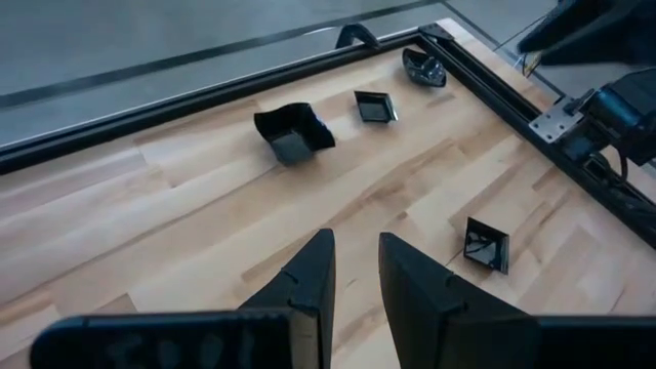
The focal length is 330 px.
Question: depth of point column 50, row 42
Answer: 160.1 cm

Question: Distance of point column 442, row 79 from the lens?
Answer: 60.9 cm

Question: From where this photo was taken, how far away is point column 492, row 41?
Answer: 270.8 cm

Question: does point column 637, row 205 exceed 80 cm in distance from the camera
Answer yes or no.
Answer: No

